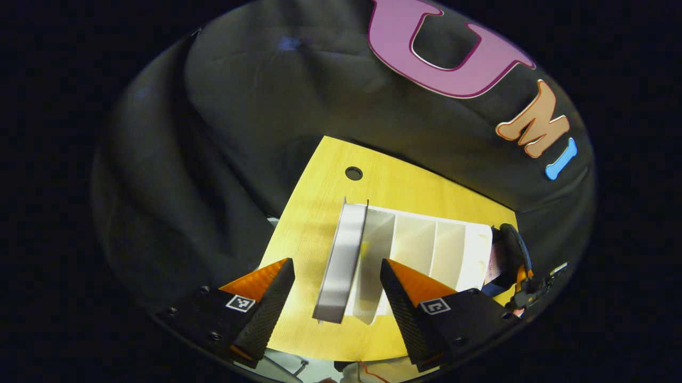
Q1. Which is nearer to the camera, would you say: the yellow table located at (x=319, y=213) or the white slotted bookshelf located at (x=426, y=250)?
(A) the white slotted bookshelf (B) the yellow table
A1. A

Q2. Which is nearer to the camera, would you say: point (x=291, y=99) or point (x=461, y=238)?
(A) point (x=291, y=99) (B) point (x=461, y=238)
A2. B

Q3. Nearer to camera: point (x=294, y=304), or point (x=304, y=98)?
(A) point (x=294, y=304) (B) point (x=304, y=98)
A3. A

Q4. Depth to point (x=285, y=236), please.
(A) 18.9 cm (B) 4.7 cm (C) 9.5 cm (D) 37.7 cm
A4. D

Q5. depth from camera for point (x=444, y=240)
(A) 21.7 cm (B) 9.2 cm (C) 14.2 cm (D) 33.2 cm
A5. D

Q6. How much distance separates the camera from point (x=276, y=91)?
(A) 137.3 cm (B) 32.6 cm (C) 85.0 cm (D) 52.6 cm
A6. B

